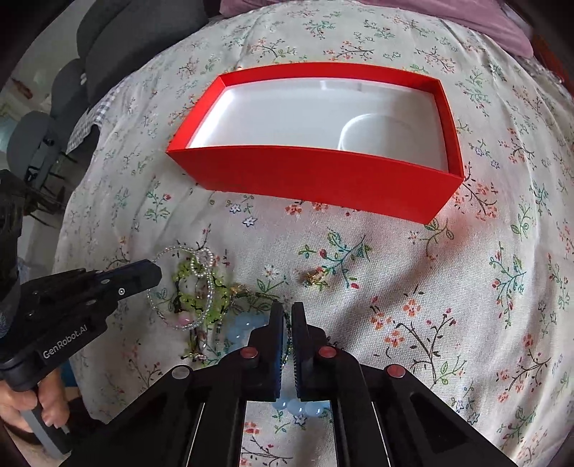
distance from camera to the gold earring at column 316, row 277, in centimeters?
12.9 cm
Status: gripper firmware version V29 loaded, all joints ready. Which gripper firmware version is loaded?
The loaded gripper firmware version is V29.
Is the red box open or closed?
The red box is open.
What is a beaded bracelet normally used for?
Wearing on the wrist as jewelry.
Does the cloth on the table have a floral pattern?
Yes, it does.
